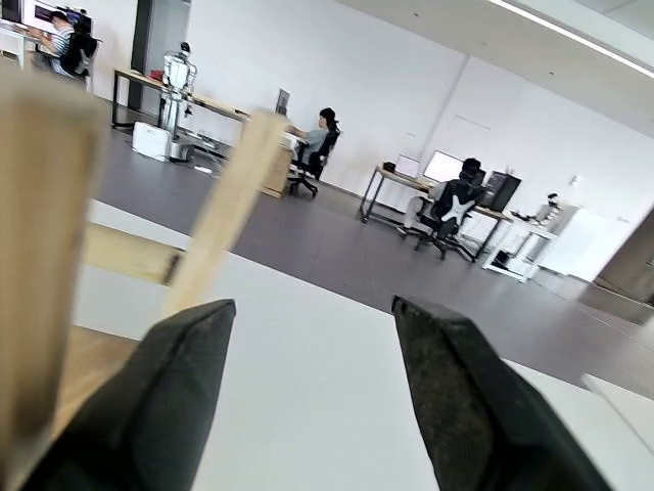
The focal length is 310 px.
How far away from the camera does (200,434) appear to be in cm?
7.4

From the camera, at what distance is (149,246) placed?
15.8 cm

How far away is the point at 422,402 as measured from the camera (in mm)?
79

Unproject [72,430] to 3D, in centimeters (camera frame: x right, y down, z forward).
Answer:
(-4.2, 2.7, 5.2)

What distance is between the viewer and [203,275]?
0.159m

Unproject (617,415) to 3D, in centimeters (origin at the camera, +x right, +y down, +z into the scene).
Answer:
(42.8, 20.4, 44.0)

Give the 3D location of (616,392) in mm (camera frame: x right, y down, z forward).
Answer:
(484, 193, 500)

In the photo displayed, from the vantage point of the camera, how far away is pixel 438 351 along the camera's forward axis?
0.234 ft

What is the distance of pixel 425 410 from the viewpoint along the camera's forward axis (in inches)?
3.05

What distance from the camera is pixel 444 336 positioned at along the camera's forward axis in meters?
0.070

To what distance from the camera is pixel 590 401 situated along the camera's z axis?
0.450 metres

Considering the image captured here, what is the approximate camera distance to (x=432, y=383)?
2.91 inches
